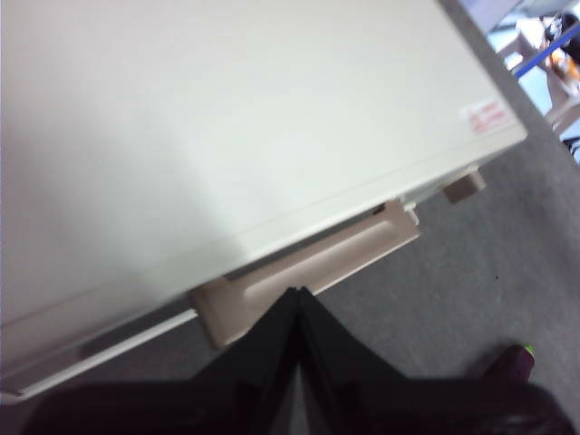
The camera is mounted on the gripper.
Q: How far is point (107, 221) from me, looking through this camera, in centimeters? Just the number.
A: 15.7
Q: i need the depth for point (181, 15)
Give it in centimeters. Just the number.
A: 21.8
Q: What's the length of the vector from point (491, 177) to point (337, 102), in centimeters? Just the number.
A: 47.2
